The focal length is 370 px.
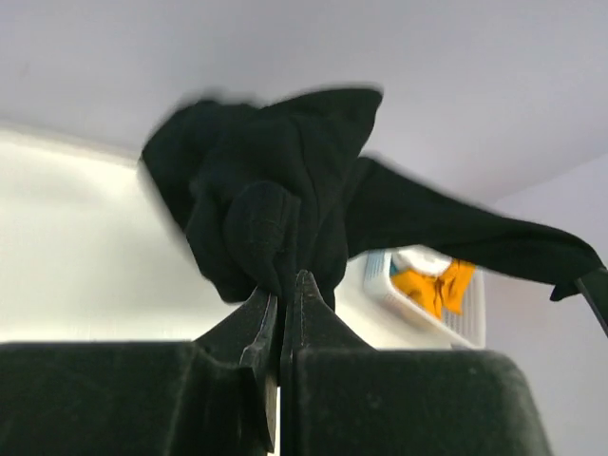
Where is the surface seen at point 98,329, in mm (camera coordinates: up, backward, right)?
(-126, -483, -273)

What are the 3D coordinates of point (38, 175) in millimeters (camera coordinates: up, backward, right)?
(78, -503, -367)

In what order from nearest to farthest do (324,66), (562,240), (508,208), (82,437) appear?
(82,437) < (562,240) < (324,66) < (508,208)

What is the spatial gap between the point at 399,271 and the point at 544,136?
37.2cm

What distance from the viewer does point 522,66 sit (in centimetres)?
50.8

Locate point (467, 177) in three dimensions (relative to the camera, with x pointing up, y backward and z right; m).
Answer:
(0.121, -0.811, 0.354)

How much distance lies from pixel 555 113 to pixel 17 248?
2.726 feet

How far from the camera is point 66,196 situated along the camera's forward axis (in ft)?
1.692

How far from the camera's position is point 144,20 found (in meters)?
0.378

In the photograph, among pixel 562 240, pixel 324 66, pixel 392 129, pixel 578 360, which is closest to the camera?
pixel 562 240

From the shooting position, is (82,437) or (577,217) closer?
(82,437)

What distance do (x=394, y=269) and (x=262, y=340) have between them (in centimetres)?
73.6

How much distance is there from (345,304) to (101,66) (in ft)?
1.900

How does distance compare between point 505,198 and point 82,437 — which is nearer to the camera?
point 82,437

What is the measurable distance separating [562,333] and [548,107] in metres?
0.502

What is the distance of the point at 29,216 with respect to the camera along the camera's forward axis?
0.480m

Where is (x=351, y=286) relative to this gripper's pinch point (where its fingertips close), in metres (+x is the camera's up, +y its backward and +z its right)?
(-0.096, -0.649, 0.102)

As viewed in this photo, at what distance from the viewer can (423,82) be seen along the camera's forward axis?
1.692 feet

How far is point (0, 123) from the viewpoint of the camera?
48.9 centimetres

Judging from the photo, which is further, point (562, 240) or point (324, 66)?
point (324, 66)

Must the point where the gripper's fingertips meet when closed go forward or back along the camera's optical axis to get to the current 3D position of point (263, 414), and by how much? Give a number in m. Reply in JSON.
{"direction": "back", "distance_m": 0.089}

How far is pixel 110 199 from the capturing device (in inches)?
21.69

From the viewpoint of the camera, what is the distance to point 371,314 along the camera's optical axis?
80.6 centimetres

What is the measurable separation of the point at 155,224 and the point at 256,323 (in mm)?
541

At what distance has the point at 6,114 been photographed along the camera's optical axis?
0.476m

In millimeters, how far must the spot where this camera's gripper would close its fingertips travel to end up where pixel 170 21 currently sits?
359

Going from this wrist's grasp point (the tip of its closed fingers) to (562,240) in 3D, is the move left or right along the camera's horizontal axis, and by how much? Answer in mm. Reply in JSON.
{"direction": "right", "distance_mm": 264}
